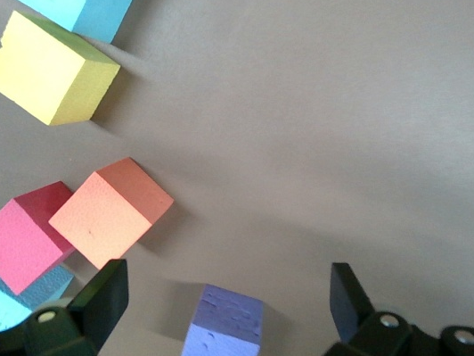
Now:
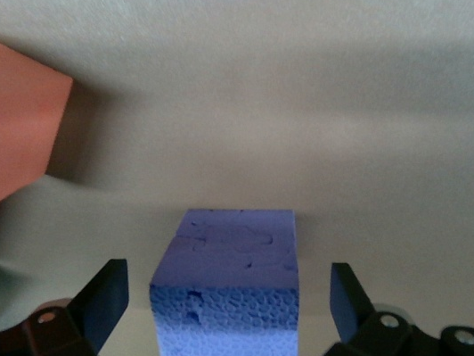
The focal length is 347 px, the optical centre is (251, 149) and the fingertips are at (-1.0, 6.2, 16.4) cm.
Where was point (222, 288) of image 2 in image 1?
[223, 335]
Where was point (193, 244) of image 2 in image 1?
[210, 307]
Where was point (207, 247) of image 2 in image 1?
[216, 310]
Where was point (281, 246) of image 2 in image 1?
[254, 321]
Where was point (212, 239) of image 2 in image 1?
[219, 307]
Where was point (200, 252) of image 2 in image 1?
[214, 313]
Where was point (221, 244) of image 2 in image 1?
[223, 310]
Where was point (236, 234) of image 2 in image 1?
[231, 307]
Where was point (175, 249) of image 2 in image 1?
[200, 307]
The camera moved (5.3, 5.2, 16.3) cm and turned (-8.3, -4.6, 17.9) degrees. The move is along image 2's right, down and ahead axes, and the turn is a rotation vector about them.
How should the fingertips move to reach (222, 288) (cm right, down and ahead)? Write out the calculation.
In image 1: (223, 335)
Lens distortion: small
With the camera's turn undone = (223, 335) rotated by (8.3, 4.6, -17.9) degrees = (299, 271)
Disparity in x = 299 - 222 = 77 px
Pixels from centre = 299 - 251 = 48 px
Depth = (focal length · move right - pixels from centre · move ahead) / disparity = (347 · 5.3 - 48 · 16.3) / 77 = (1839.1 - 782.4) / 77 = 1056.7 / 77 = 13.7 cm
Right of the camera = (x - centre x) · depth / focal length = (222 - 251) · 13.7 / 347 = -1.1 cm
Down from the camera = (y - centre y) · depth / focal length = (288 - 149) · 13.7 / 347 = 5.5 cm
From the fingertips = (right, down, depth) - fingertips = (-1.1, 5.5, 13.7) - (-1.0, 6.2, 16.4) = (-0.1, -0.7, -2.7) cm
Would the fingertips close on that exact spot? maybe
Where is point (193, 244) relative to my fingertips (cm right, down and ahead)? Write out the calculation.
In image 1: (210, 307)
Lens distortion: small
With the camera's turn undone = (210, 307) rotated by (8.3, 4.6, -17.9) degrees = (279, 251)
Disparity in x = 279 - 193 = 86 px
Pixels from centre = 279 - 251 = 28 px
Depth = (focal length · move right - pixels from centre · move ahead) / disparity = (347 · 5.3 - 28 · 16.3) / 86 = (1839.1 - 456.4) / 86 = 1382.7 / 86 = 16.1 cm
Right of the camera = (x - centre x) · depth / focal length = (193 - 251) · 16.1 / 347 = -2.7 cm
Down from the camera = (y - centre y) · depth / focal length = (244 - 149) · 16.1 / 347 = 4.4 cm
From the fingertips = (right, down, depth) - fingertips = (-2.7, 4.4, 16.1) - (-1.0, 6.2, 16.4) = (-1.7, -1.8, -0.3) cm
Would the fingertips close on that exact spot? no
